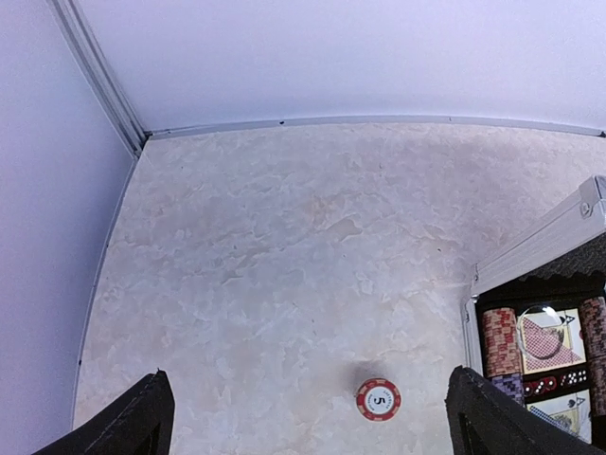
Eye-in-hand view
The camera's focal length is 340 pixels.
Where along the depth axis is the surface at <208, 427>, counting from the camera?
29.5 cm
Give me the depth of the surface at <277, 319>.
35.3 cm
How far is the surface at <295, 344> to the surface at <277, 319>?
3.4 cm
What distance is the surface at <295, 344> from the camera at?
33.7 cm
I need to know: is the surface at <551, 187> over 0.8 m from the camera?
No
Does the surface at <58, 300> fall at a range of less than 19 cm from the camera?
No
